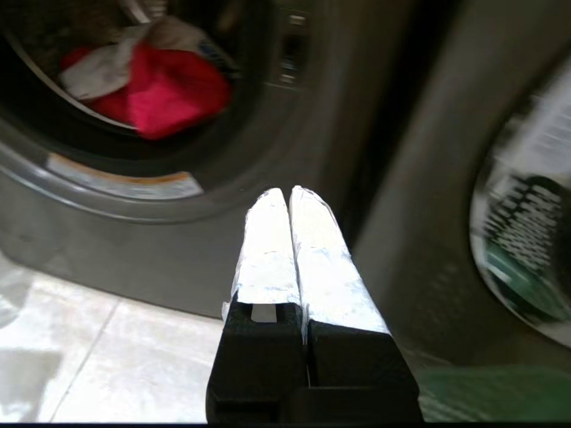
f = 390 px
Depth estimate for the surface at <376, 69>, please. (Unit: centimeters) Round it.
That's 37 cm.
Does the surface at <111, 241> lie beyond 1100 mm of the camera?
nope
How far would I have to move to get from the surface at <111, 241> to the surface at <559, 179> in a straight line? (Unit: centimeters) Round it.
Around 61 cm.
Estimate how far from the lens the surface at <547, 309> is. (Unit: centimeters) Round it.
Close to 48 cm.
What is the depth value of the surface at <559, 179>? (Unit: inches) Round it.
14 in, roughly.
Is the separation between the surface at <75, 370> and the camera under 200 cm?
yep
